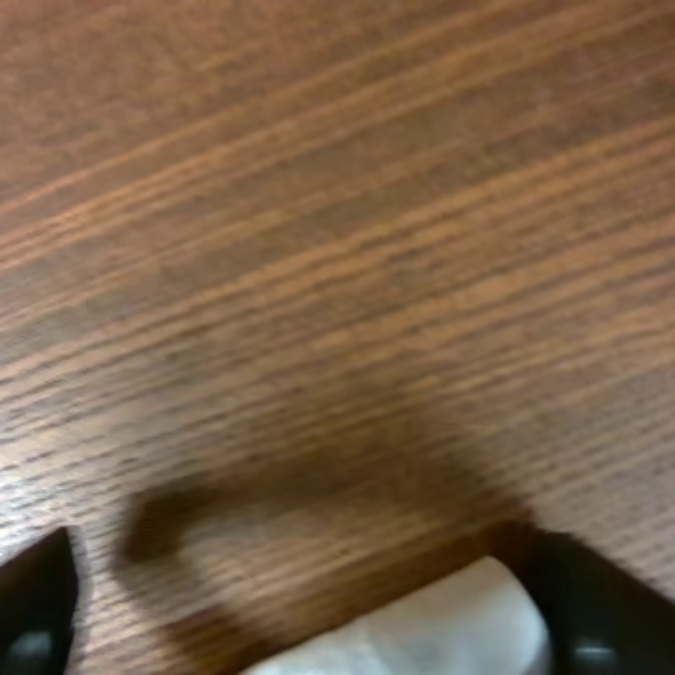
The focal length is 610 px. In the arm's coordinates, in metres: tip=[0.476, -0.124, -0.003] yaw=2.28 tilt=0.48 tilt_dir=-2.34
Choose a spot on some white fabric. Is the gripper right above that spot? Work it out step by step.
White fabric: at (462, 629)
Going straight down, the gripper lands at: (321, 545)
Gap right in the image: about 0.021 m
Gap up in the image: about -0.008 m
Image right, in the arm's axes = (cos(yaw), sin(yaw)) = (cos(2.28), sin(2.28)) = (-0.651, 0.759)
Image up, in the arm's axes = (-sin(yaw), cos(yaw)) = (-0.759, -0.651)
Move = gap right * image right + gap up * image up = 0.021 * (-0.651, 0.759) + (-0.008) * (-0.759, -0.651) = (-0.008, 0.021) m
Target = tip + move = (0.476, -0.124) + (-0.008, 0.021) = (0.468, -0.103) m
Length of the move = sqrt((-0.008)^2 + 0.021^2) = 0.022 m
Lined up (within 0.02 m)? 0.022 >= 0.02, so no
